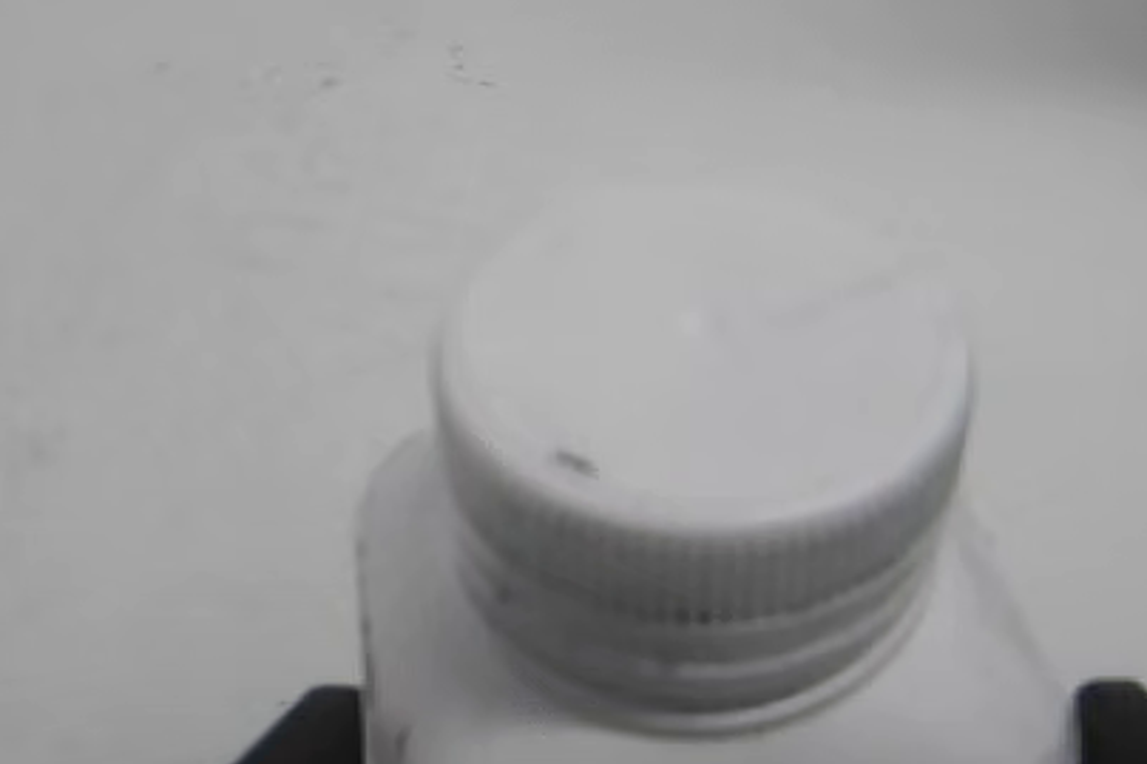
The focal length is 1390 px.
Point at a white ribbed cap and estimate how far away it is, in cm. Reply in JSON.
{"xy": [705, 396], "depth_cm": 9.6}
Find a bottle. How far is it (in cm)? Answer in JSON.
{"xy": [725, 731], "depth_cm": 9.8}
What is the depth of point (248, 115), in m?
0.334
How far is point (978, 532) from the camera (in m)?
0.242
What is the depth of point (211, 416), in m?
0.262
